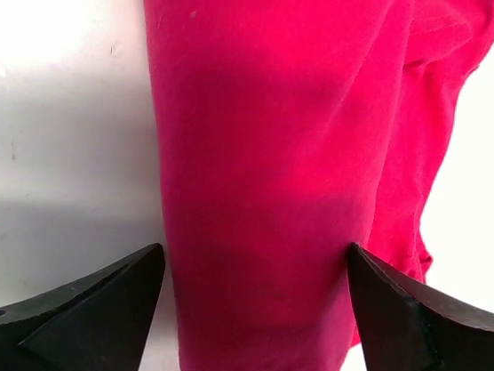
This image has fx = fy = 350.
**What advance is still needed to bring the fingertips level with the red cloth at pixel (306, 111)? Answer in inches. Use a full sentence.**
Ignoring sideways offset, the red cloth at pixel (306, 111) is ahead of the fingertips along the tool axis by 0.5 in.

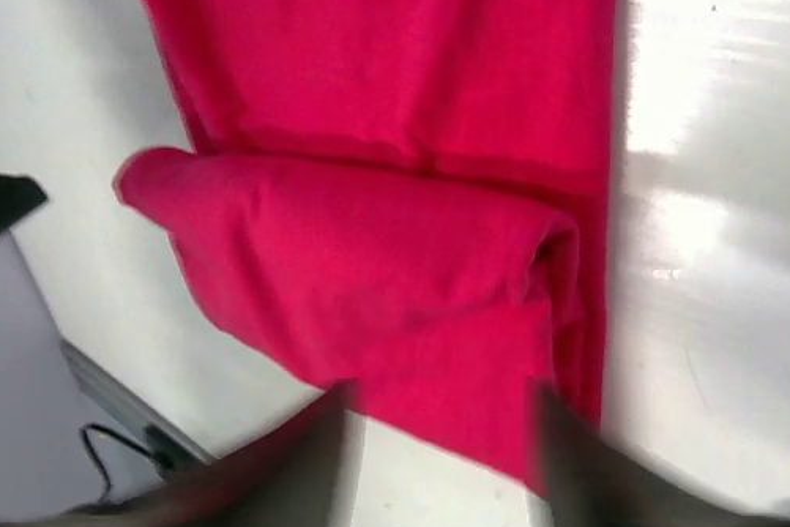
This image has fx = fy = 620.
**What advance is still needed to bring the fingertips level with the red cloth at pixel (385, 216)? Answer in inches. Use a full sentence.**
Ignoring sideways offset, the red cloth at pixel (385, 216) is ahead of the fingertips along the tool axis by 3.1 in.

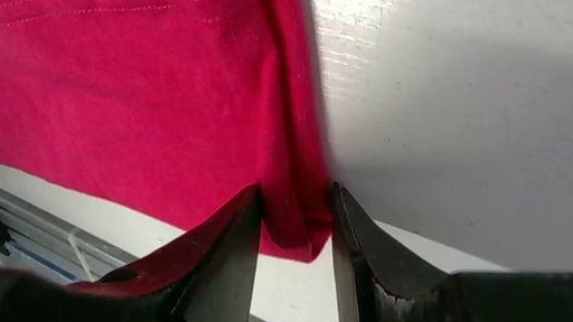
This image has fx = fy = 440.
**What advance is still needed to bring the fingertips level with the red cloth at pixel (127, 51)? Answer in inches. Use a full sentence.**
Ignoring sideways offset, the red cloth at pixel (127, 51) is ahead of the fingertips along the tool axis by 1.4 in.

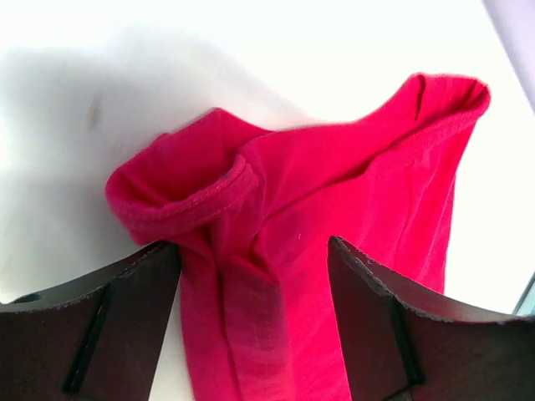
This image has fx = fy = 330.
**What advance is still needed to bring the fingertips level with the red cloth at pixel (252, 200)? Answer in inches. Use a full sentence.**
Ignoring sideways offset, the red cloth at pixel (252, 200) is ahead of the fingertips along the tool axis by 0.6 in.

